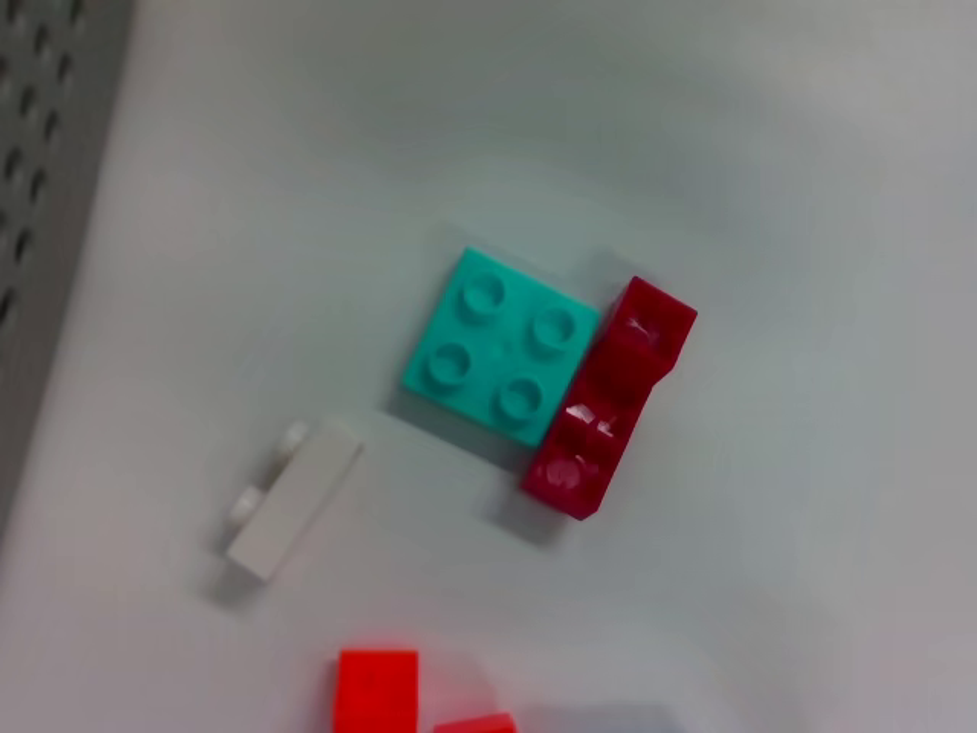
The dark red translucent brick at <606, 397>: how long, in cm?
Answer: About 5 cm
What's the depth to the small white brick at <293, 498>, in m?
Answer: About 0.18 m
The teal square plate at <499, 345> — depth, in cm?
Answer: About 19 cm
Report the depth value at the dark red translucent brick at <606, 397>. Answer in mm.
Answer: About 190 mm
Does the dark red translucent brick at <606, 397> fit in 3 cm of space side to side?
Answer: Yes
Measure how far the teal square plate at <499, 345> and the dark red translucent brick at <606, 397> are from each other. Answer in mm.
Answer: About 24 mm
